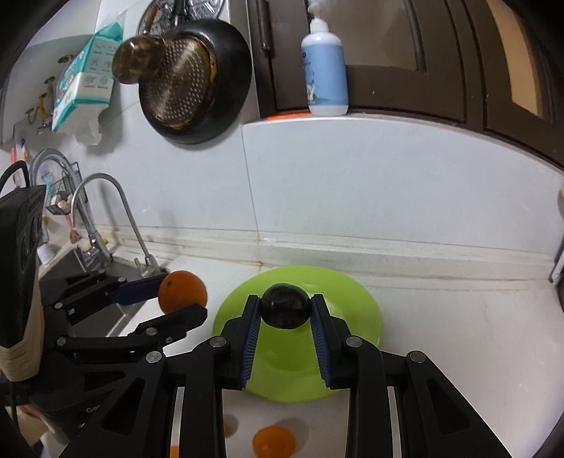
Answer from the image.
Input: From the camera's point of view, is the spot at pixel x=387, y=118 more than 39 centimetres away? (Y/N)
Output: N
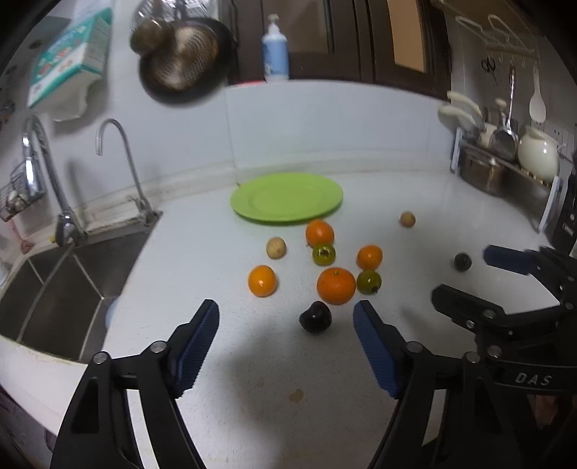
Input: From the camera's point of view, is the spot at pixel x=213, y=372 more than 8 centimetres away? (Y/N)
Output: Y
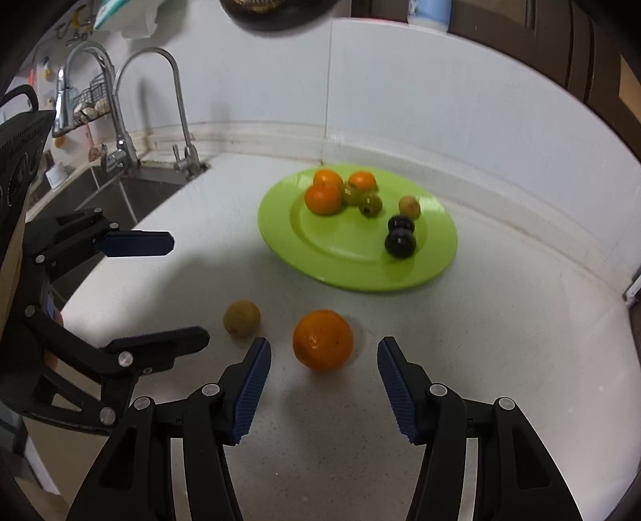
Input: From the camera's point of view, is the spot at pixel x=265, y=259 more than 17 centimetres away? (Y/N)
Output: Y
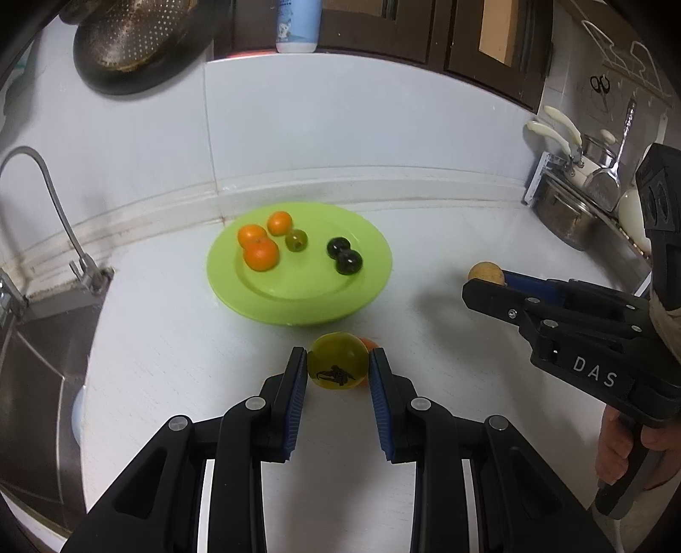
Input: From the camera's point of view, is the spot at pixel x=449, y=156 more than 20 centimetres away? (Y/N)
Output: Y
